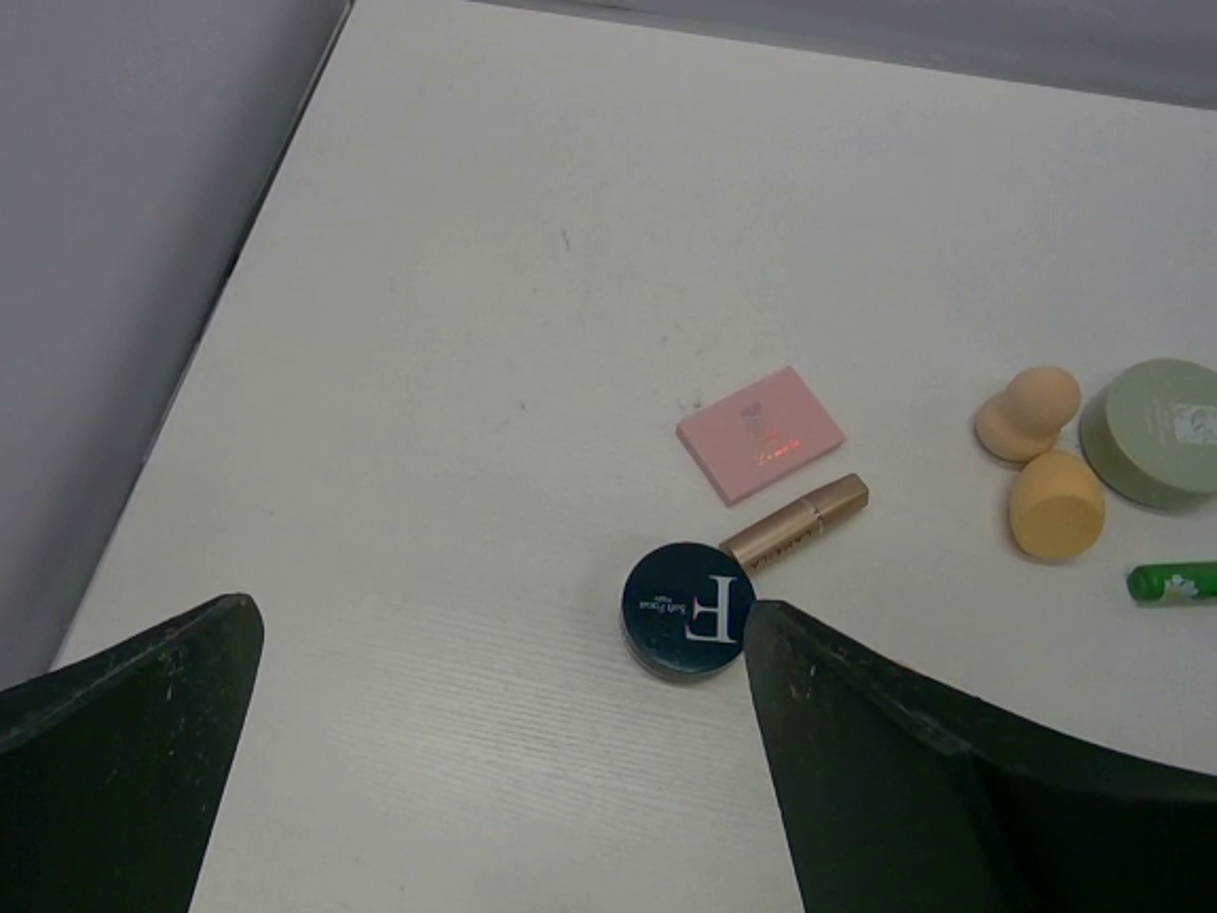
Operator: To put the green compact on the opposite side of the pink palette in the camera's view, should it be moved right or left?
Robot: left
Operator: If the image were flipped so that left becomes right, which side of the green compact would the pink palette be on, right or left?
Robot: right
